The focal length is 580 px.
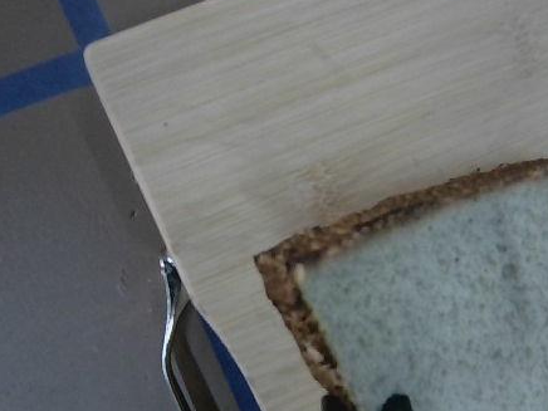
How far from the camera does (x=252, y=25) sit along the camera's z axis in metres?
0.17

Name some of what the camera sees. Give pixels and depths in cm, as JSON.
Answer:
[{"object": "bread", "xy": [482, 297], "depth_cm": 16.1}, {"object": "wooden cutting board", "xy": [420, 71], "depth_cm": 17.6}]

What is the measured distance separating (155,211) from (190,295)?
0.03 metres

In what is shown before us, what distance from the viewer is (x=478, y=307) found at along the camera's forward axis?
6.33 inches

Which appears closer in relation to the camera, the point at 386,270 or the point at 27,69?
the point at 386,270

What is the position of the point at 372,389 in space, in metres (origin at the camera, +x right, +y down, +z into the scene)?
(0.025, 0.047, 0.147)

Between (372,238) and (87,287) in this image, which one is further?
(87,287)

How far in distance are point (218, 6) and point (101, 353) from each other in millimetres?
113

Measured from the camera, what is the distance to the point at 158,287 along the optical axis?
189 millimetres

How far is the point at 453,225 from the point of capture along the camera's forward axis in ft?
0.51

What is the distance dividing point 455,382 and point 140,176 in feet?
0.35

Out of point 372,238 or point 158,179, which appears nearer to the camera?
point 372,238

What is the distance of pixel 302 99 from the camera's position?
0.17 m

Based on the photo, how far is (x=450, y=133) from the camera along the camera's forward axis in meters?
0.18

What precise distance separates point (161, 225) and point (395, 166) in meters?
0.07

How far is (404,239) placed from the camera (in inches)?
5.91

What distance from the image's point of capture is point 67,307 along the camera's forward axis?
18.7 cm

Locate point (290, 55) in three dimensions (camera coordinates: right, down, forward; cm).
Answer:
(0.5, -4.4, 17.3)
